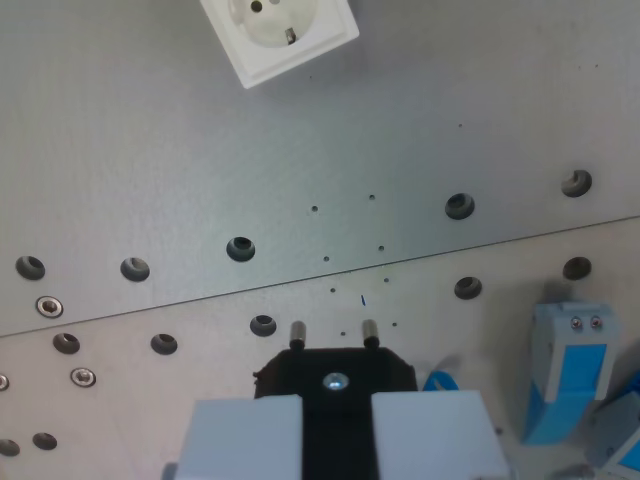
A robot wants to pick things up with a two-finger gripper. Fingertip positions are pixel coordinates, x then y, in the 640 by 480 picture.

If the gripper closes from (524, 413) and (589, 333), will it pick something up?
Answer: No

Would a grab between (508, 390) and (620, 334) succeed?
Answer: Yes

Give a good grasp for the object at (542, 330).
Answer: [[500, 379], [614, 371]]

